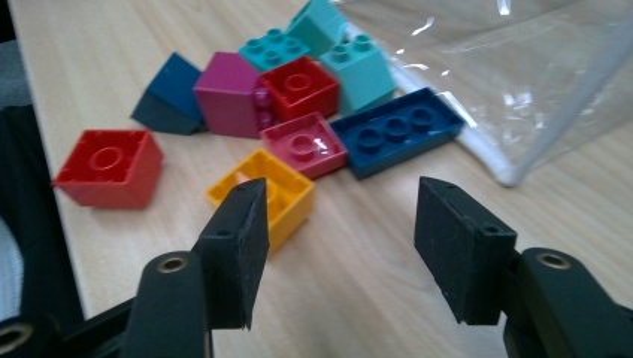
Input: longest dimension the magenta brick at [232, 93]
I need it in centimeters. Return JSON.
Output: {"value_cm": 4.6}
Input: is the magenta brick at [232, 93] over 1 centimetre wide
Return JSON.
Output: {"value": true}
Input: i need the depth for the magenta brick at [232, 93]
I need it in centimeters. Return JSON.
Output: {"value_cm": 15.2}
